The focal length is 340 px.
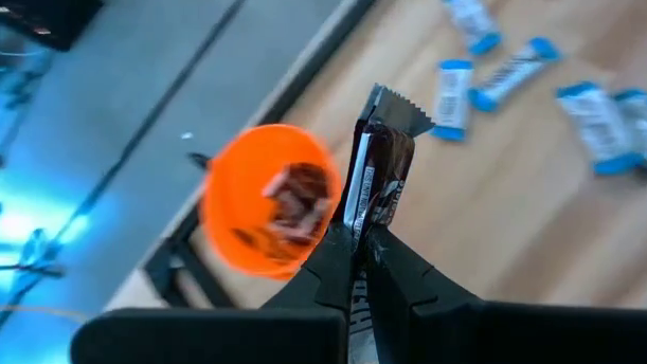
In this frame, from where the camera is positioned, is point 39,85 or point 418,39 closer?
point 418,39

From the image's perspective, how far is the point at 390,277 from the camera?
0.233ft

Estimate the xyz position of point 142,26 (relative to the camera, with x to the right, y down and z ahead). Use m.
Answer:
(-1.106, -0.948, 2.085)

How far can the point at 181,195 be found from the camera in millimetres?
1687

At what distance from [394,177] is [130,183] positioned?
6.707 feet

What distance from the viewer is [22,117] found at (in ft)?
7.96

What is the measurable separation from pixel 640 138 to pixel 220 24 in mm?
1907

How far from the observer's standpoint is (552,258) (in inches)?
12.61

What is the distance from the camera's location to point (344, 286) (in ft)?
0.22

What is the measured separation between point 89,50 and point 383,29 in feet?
8.34

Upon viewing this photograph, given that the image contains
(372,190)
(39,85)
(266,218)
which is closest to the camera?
(372,190)

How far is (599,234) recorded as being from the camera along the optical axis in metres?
0.31

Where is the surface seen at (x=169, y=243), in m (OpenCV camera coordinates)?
(-0.216, 0.087, 0.481)

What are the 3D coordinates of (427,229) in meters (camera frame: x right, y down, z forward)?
(0.113, 0.051, 0.371)

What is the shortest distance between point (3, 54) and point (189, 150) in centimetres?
205.3

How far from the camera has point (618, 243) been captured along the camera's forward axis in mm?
303

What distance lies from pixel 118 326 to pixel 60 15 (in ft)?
9.66

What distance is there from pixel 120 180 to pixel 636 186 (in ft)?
6.95

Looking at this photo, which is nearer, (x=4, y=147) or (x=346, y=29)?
(x=346, y=29)

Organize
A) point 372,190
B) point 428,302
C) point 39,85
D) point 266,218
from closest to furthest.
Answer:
1. point 428,302
2. point 372,190
3. point 266,218
4. point 39,85

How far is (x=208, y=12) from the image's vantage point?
6.156 feet

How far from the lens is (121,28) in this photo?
85.66 inches

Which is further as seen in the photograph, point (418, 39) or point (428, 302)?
point (418, 39)
